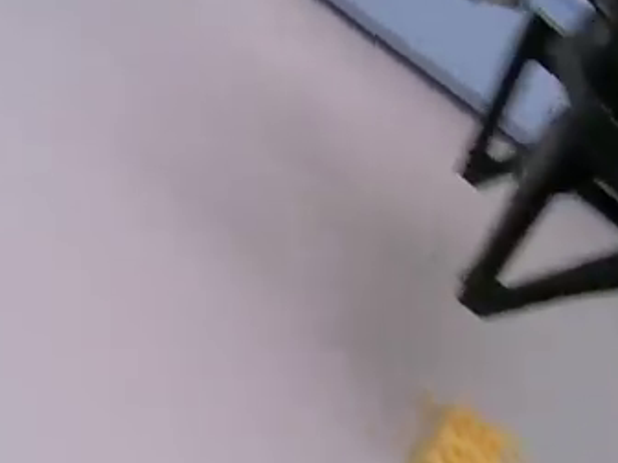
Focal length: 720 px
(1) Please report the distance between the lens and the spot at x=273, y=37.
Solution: 0.463 metres.
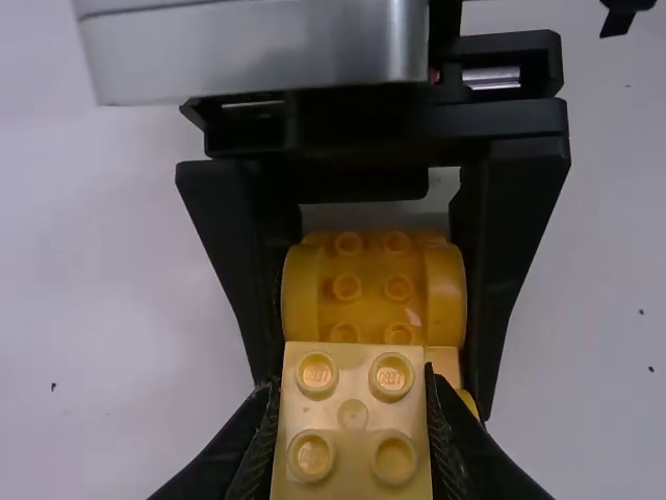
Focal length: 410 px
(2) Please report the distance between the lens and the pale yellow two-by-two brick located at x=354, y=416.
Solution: 0.085 metres.
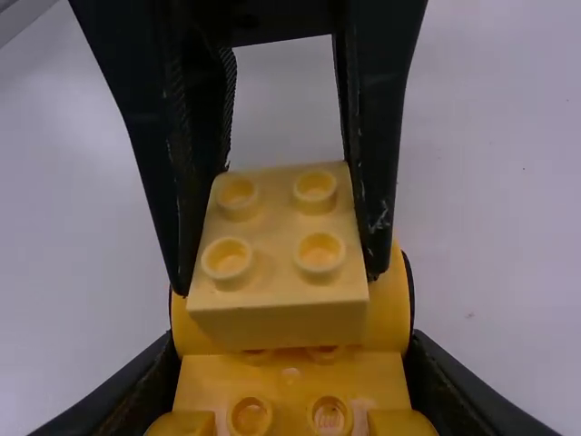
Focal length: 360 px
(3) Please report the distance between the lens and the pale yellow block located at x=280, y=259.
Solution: 0.067 metres.
